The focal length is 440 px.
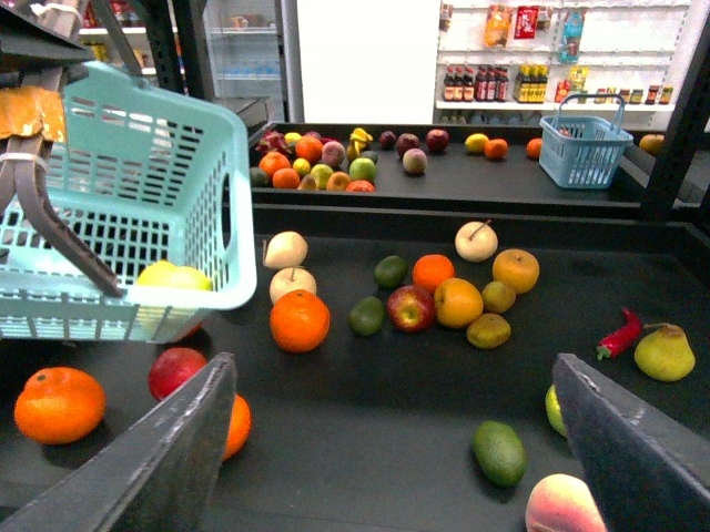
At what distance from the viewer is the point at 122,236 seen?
61.6 centimetres

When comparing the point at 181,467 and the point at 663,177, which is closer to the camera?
the point at 181,467

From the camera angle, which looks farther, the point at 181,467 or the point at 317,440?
the point at 317,440

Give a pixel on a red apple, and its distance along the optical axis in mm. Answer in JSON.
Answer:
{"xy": [411, 306], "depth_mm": 731}

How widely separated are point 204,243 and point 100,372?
0.290 metres

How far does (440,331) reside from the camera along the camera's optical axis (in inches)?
30.17

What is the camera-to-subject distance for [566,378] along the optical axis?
99mm

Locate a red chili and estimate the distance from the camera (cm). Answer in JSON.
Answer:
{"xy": [621, 331], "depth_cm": 73.5}

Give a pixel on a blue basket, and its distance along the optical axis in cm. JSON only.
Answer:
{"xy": [584, 150], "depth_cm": 134.0}

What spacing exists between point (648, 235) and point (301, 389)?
0.871m

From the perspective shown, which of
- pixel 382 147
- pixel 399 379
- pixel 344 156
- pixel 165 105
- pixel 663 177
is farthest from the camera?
pixel 382 147

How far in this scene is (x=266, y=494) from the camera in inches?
19.97

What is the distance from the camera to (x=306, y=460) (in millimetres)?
546

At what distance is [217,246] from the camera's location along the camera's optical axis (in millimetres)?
530

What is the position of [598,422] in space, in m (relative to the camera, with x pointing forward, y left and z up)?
(0.086, -0.048, -0.030)

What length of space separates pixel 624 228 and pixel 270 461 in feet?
3.013

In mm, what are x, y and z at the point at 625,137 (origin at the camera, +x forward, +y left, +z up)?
(1329, -819, 407)

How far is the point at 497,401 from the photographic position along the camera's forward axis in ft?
2.066

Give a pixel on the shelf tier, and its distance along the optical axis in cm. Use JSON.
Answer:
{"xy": [366, 433], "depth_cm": 58.1}

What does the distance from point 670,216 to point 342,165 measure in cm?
99.1

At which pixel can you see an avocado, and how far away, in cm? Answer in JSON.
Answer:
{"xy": [499, 450], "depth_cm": 51.3}

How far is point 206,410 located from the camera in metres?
0.085
